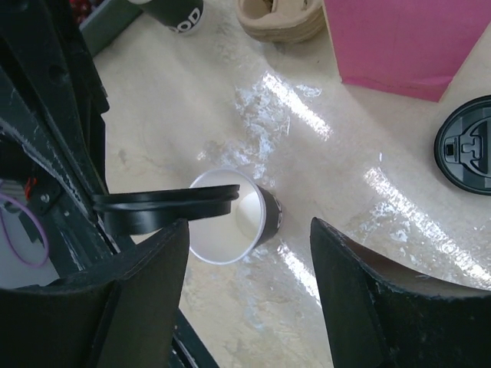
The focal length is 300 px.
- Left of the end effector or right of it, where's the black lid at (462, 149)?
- That's right.
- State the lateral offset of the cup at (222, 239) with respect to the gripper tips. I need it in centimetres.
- Just about 3.2 centimetres to the left.
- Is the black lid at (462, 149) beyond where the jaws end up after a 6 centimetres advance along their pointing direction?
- yep
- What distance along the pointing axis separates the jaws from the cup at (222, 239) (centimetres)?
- Roughly 9.6 centimetres.
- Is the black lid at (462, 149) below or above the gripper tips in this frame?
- The black lid at (462, 149) appears above the gripper tips in the frame.
